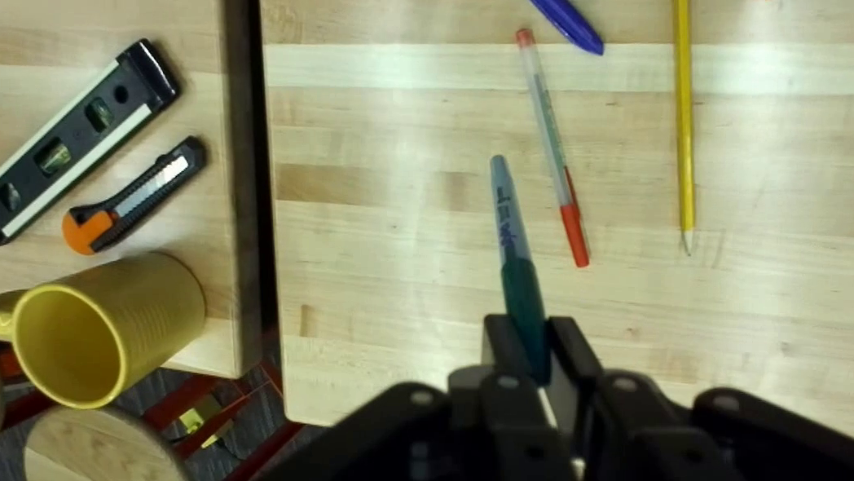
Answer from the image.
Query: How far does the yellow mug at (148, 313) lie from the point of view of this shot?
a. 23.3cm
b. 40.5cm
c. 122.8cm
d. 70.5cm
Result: b
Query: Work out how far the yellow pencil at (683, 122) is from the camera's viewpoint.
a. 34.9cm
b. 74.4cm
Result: a
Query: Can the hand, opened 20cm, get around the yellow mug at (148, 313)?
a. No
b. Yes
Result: b
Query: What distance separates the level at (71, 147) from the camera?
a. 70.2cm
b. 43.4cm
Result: b
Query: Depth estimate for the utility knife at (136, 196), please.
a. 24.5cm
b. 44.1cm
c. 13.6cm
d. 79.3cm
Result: b
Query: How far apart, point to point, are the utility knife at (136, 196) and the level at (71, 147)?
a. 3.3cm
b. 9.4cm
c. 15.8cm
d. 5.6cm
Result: d
